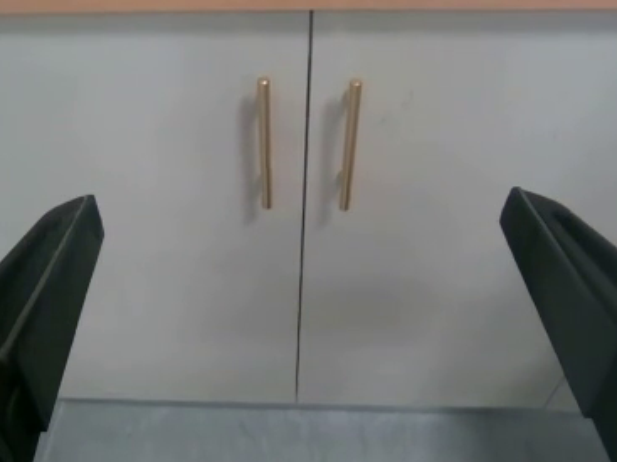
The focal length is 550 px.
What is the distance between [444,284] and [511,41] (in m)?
0.313

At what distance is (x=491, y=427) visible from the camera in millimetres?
992

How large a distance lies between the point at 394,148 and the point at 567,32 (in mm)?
166

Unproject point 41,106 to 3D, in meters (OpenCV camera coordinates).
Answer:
(-0.245, -0.114, 0.483)

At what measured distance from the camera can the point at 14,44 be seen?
438 millimetres

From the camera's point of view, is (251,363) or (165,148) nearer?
(165,148)

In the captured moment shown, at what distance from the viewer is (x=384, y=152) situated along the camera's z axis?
20.85 inches

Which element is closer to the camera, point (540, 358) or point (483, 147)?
point (483, 147)

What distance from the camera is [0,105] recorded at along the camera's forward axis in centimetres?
48.1

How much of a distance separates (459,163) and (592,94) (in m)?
0.123

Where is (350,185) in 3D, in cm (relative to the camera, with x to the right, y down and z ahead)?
(3.8, -4.3, 53.2)

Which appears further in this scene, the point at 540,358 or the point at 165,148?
the point at 540,358

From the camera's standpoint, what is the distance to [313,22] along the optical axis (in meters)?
0.434

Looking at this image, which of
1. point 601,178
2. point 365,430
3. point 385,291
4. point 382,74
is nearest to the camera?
point 382,74

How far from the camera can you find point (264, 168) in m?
0.508

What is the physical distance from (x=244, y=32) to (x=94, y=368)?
588mm

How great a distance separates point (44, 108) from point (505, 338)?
2.076ft

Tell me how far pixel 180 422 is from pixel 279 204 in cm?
57.5

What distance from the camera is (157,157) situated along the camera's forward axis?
1.728ft

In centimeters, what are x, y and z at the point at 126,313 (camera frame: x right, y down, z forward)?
(-24.2, 10.9, 70.8)

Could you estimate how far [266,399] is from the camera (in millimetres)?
873

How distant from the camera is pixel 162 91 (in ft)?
1.557

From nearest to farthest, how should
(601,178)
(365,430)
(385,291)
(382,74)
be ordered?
(382,74) < (601,178) < (385,291) < (365,430)
